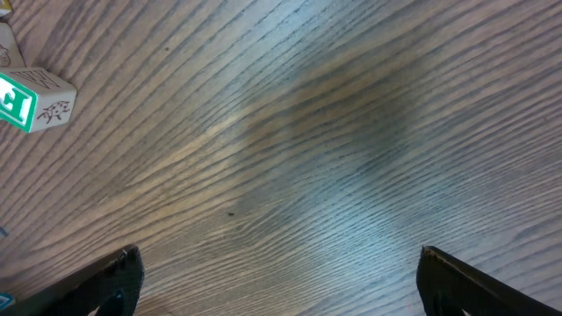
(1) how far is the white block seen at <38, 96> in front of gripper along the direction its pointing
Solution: 3.9 inches
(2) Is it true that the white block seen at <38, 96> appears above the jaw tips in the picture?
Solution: yes
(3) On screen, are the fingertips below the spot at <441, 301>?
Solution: no
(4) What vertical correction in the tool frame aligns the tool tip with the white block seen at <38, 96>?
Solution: up 1.3 inches
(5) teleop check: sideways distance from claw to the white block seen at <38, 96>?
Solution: left 5.8 inches
